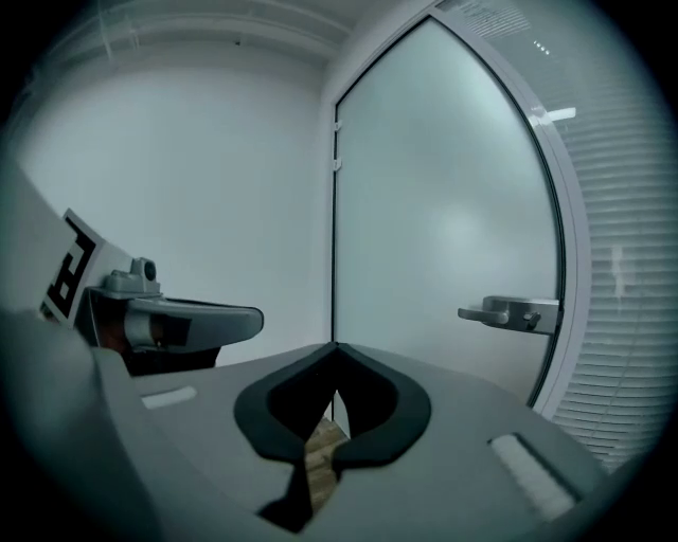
**What depth would a depth sensor at the camera report for the point at 314,210? Give it in cm. Answer in JSON.**
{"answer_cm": 89.2}

**Estimate depth: the point at 407,194. Give it in cm. Answer in JSON.**
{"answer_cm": 43.0}

**Of the point at 340,214 and the point at 467,202, which one is farther from the camera? Answer in JSON.**
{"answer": "point at 340,214"}

**How far does the camera sit from the point at 307,137? Give it in cm. Answer in JSON.**
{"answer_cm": 88.3}

**Estimate the real-world distance between the point at 467,202 and the point at 407,194. Give it in cm. Answer in JSON.**
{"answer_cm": 18.2}

